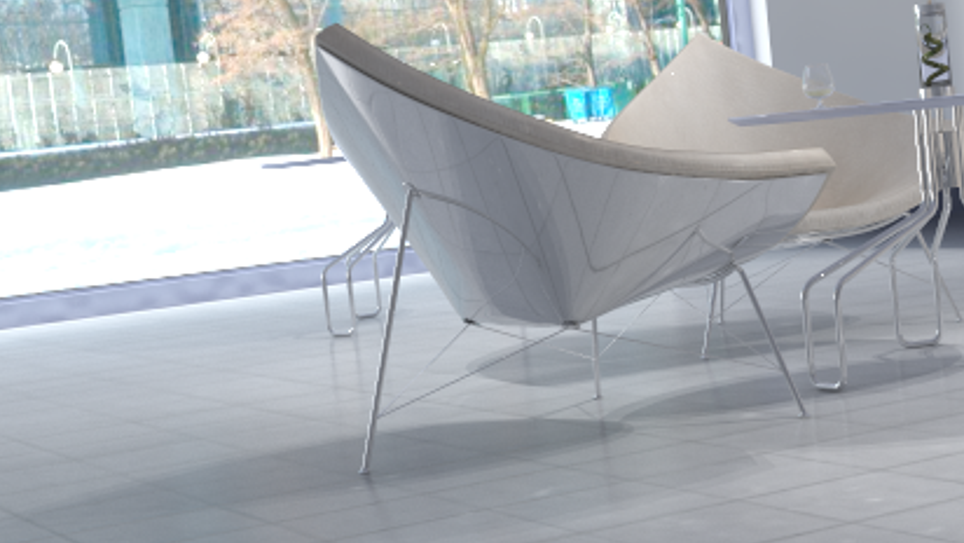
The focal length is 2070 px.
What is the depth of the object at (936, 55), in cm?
414.1
